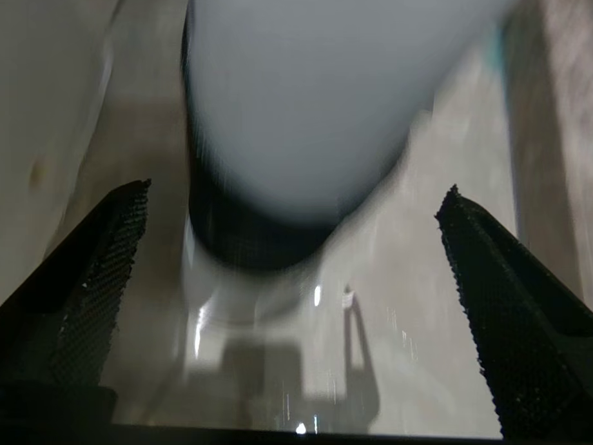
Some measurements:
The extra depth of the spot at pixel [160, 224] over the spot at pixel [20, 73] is 0.064 m.
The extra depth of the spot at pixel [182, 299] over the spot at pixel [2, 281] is 0.042 m.
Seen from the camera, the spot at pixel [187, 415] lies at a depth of 0.217 m.
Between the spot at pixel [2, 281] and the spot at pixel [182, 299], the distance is 0.094 m.
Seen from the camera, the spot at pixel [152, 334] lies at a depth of 0.226 m.
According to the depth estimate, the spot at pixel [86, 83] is 0.249 m from the camera.
